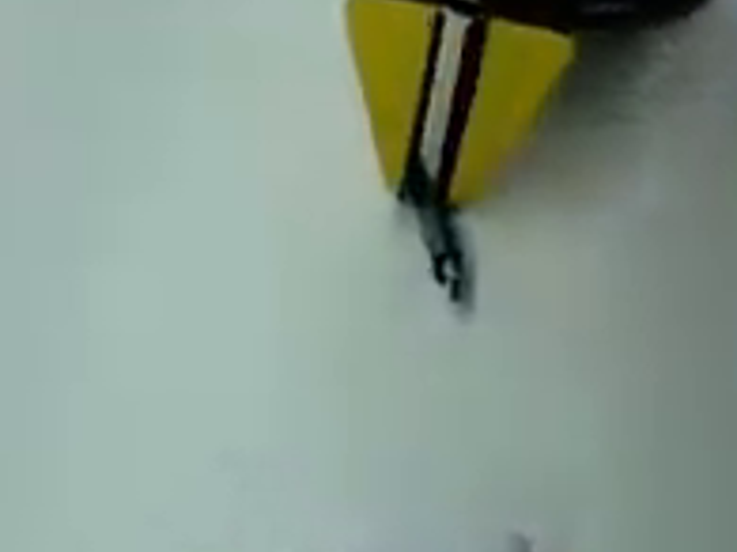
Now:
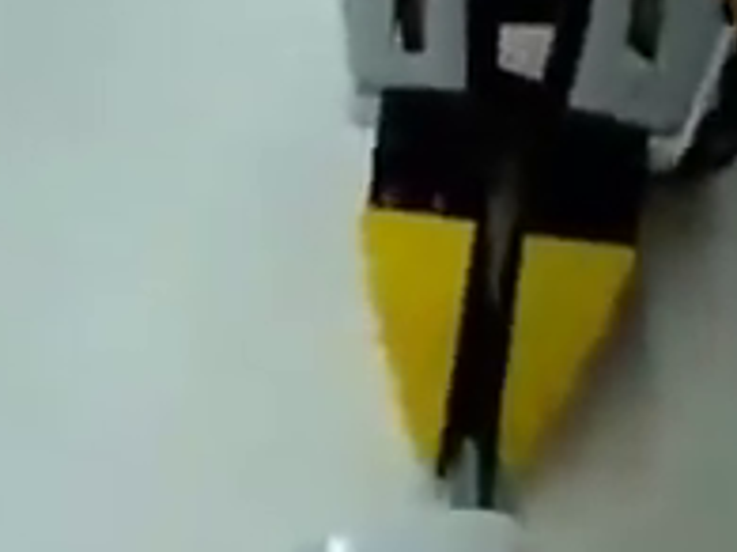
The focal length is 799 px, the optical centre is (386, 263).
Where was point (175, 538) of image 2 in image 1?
[180, 495]
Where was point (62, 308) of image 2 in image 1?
[85, 278]
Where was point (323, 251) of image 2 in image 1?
[336, 211]
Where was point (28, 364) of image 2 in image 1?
[51, 333]
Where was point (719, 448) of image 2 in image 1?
out of view
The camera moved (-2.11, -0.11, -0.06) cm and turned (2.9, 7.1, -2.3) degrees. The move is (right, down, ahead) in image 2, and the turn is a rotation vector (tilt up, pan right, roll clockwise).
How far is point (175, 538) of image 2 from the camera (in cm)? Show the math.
In image 1: (180, 495)
Lens distortion: too large to triangulate
Depth by eye ~ 14.4 cm
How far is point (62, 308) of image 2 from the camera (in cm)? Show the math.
In image 1: (85, 278)
Lens distortion: too large to triangulate
Depth by eye ~ 17.9 cm
